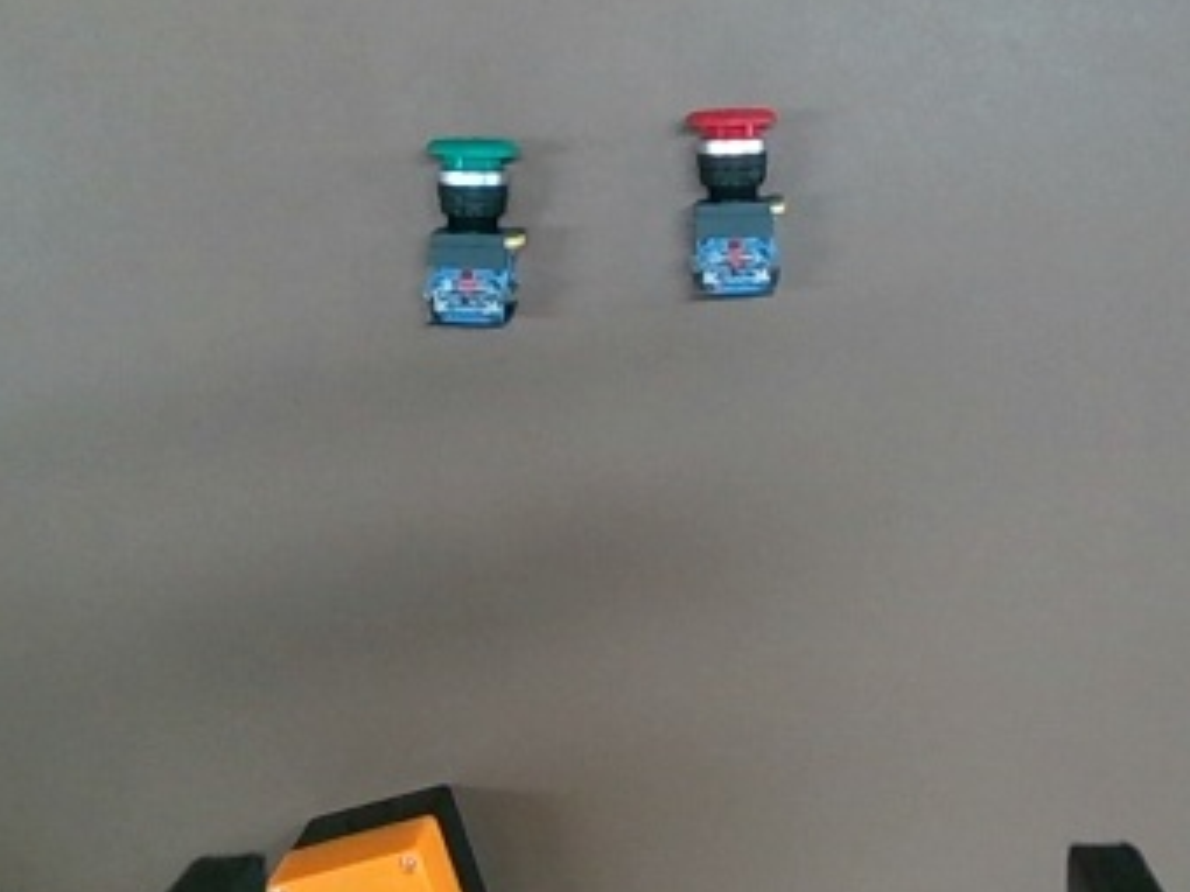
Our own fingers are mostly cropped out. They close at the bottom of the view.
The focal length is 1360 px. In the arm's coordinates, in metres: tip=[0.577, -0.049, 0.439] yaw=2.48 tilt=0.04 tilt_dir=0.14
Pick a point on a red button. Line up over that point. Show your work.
Red button: pixel (733, 208)
Going straight down, the gripper lands at: (753, 369)
Error right in the image ≈ -0.007 m
Error up in the image ≈ 0.072 m
Image right, in the arm's axes = (cos(yaw), sin(yaw)) = (cos(2.48), sin(2.48)) = (-0.789, 0.614)
Image up, in the arm's axes = (-sin(yaw), cos(yaw)) = (-0.614, -0.789)
Move = error right × image right + error up × image up = -0.007 × (-0.789, 0.614) + 0.072 × (-0.614, -0.789) = (-0.039, -0.061) m
Target = tip + move = (0.577, -0.049) + (-0.039, -0.061) = (0.538, -0.110) m
Length of the move = √((-0.039)² + (-0.061)²) = 0.072 m
Lined up already (within 0.02 m)? 0.072 ≥ 0.02, so no
